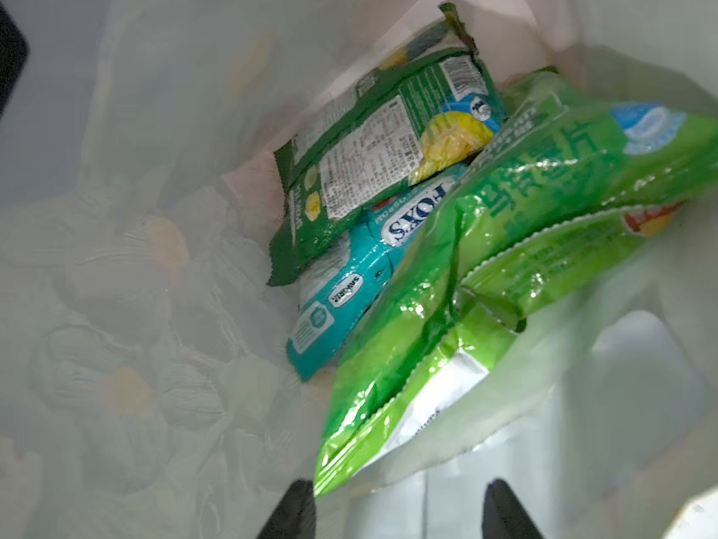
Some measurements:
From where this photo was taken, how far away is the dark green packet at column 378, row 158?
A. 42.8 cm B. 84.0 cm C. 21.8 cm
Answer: C
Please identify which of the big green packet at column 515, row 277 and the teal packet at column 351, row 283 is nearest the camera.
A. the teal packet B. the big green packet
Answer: B
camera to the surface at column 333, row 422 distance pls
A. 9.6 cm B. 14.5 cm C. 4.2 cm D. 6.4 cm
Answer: B
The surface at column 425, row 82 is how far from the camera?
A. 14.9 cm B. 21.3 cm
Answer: B
